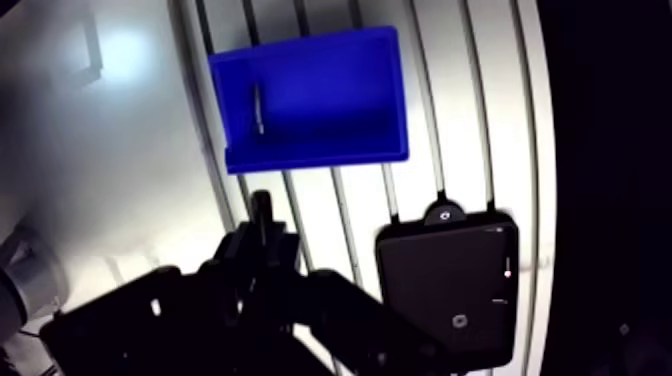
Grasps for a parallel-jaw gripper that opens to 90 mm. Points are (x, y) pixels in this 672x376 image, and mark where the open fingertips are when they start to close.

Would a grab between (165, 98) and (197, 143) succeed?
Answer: No

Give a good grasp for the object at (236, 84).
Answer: [[300, 33], [302, 59]]

